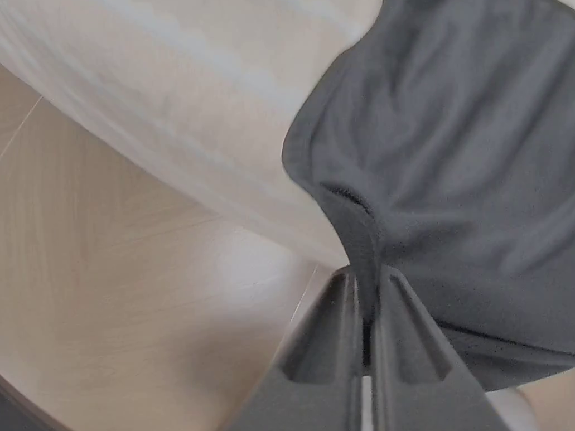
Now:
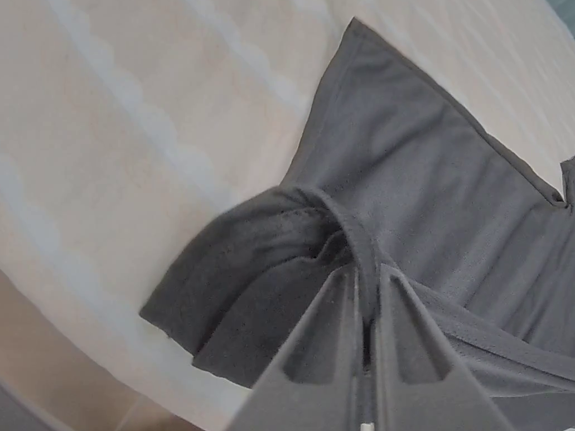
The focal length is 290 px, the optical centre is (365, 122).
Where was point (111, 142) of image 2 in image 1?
[262, 4]
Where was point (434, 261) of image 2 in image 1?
[509, 58]
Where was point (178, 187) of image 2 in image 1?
[314, 19]
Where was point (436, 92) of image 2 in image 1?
out of view
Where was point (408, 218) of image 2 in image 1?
[477, 28]
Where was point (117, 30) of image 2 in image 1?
out of view
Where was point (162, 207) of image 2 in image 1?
[307, 30]
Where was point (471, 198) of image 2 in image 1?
[526, 22]
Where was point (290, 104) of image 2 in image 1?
out of view
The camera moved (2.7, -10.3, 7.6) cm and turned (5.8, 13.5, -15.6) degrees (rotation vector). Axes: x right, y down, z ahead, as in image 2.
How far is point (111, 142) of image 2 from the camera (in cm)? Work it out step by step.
Same point in image 1: (262, 4)
Lens distortion: too large to triangulate
Depth by eye ≈ 11.7 cm
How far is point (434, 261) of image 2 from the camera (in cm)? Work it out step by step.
Same point in image 1: (509, 58)
Lens distortion: too large to triangulate
Depth by eye ≈ 19.4 cm
